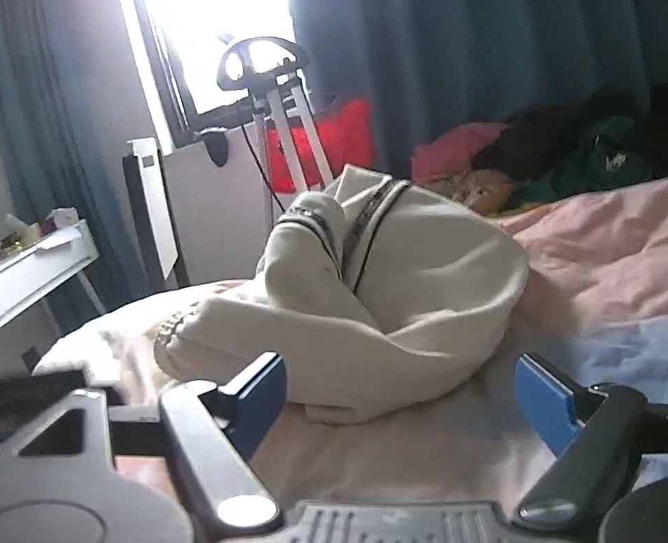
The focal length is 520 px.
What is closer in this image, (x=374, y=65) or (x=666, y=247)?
(x=666, y=247)

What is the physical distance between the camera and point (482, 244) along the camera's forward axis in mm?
508

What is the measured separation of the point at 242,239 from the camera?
6.241 ft

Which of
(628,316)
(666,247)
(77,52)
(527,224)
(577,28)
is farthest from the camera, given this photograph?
(77,52)

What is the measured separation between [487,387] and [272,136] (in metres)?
1.042

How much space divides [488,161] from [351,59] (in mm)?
583

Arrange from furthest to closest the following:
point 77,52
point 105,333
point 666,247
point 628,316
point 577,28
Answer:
point 77,52
point 577,28
point 105,333
point 666,247
point 628,316

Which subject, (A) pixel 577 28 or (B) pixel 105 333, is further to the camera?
(A) pixel 577 28

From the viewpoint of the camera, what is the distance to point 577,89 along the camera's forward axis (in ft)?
4.865

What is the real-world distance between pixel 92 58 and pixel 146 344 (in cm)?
165.1

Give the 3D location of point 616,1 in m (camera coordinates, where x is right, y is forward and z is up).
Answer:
(0.911, 1.345, 0.896)

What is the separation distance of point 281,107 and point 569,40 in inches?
39.00

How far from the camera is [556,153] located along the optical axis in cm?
124.2

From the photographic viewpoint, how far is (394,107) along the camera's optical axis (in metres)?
1.614

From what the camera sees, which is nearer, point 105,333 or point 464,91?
point 105,333

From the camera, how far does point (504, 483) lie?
308mm

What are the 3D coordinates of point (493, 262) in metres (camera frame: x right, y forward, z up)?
(0.155, 0.487, 0.008)

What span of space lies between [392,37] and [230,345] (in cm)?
138.5

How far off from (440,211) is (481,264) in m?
0.087

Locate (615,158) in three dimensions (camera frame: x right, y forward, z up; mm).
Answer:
(672, 1090, 270)

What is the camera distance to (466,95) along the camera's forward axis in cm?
156.7

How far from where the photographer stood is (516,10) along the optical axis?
4.705 feet

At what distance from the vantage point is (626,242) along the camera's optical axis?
20.63 inches
